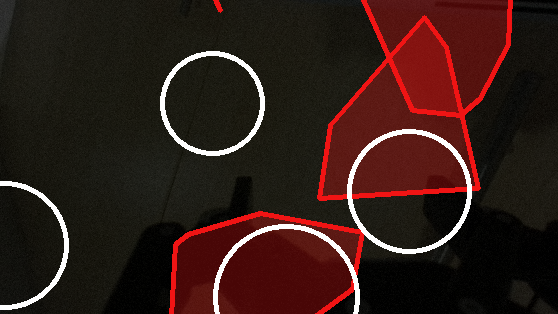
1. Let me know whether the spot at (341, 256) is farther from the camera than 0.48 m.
no
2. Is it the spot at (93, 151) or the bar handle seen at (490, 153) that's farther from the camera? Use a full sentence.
Between the bar handle seen at (490, 153) and the spot at (93, 151), the one that lies farther from the camera is the spot at (93, 151).
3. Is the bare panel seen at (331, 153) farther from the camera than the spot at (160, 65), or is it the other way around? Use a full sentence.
In terms of distance to the camera, between the bare panel seen at (331, 153) and the spot at (160, 65) the larger belongs to the spot at (160, 65).
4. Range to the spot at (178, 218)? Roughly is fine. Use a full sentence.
Looking through the camera, the spot at (178, 218) is about 0.43 m away.
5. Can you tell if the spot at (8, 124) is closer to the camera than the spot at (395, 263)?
no
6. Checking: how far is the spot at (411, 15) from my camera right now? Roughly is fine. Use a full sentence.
Seen from the camera, the spot at (411, 15) lies at a depth of 0.24 m.
